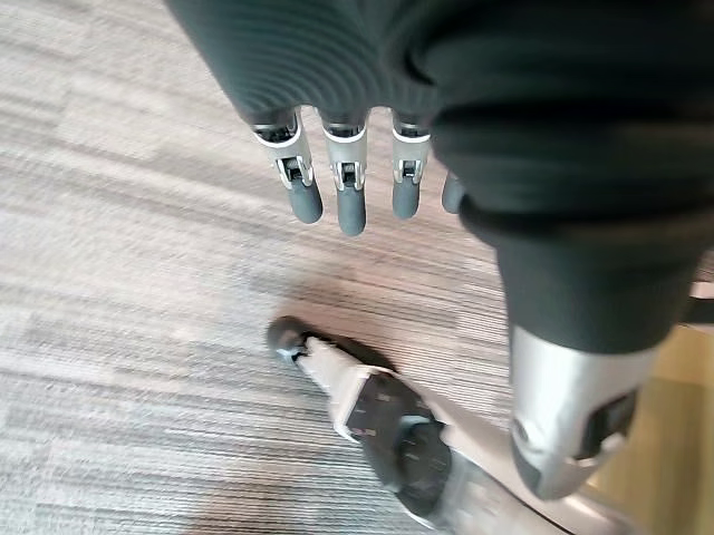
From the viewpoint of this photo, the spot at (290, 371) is 430 mm away.
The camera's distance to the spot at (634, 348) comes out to 58 mm.
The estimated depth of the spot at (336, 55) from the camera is 65 mm.
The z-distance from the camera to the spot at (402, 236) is 483 mm.
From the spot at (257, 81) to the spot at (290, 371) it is 398 mm.
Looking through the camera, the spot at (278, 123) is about 105 mm away.
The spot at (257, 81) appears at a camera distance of 75 mm.
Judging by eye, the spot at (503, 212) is 60 mm from the camera.
